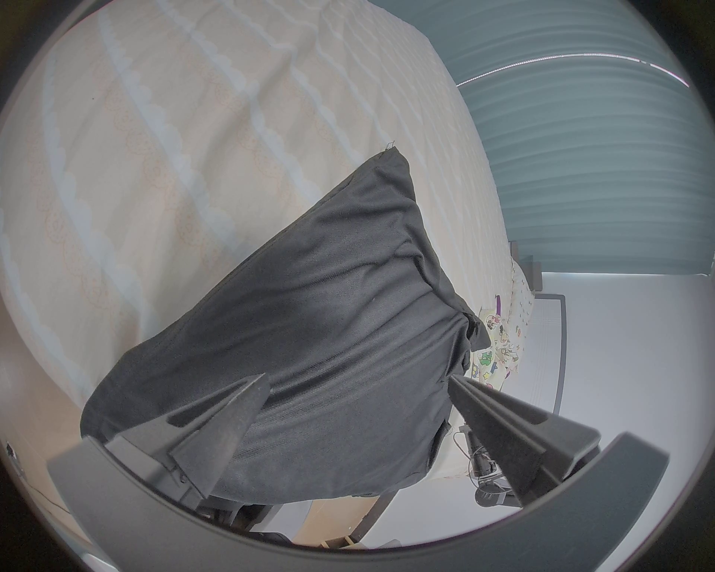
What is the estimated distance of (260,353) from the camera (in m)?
0.125

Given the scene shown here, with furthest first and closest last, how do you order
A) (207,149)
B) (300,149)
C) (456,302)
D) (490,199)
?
(490,199)
(456,302)
(300,149)
(207,149)

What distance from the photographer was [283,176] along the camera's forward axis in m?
0.135

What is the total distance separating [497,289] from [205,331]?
964 mm

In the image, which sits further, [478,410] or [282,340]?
[282,340]

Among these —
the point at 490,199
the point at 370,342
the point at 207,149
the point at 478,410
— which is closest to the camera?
the point at 478,410

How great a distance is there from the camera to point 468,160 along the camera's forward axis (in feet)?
1.641

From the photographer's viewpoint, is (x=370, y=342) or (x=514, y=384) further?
(x=514, y=384)

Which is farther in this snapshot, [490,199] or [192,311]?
[490,199]

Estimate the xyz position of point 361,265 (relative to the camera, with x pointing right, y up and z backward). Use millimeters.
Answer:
(5, 20, -185)

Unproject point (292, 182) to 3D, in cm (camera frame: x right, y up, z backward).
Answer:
(-5.1, 8.3, -14.0)

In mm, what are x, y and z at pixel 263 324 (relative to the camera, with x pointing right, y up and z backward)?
(-66, -28, -127)

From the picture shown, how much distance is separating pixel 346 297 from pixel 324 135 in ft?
0.515

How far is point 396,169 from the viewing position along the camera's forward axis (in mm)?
208

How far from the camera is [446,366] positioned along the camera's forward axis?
35.7cm

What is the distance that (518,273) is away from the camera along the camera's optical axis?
114.4 centimetres

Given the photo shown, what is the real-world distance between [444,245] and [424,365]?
0.694ft

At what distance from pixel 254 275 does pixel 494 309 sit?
0.630 metres

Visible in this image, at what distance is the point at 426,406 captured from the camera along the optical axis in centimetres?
30.6

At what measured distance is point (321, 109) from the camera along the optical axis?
15.1cm

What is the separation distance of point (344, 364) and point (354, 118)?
0.878 feet

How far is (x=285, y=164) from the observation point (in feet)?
0.441

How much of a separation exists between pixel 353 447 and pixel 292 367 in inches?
5.55
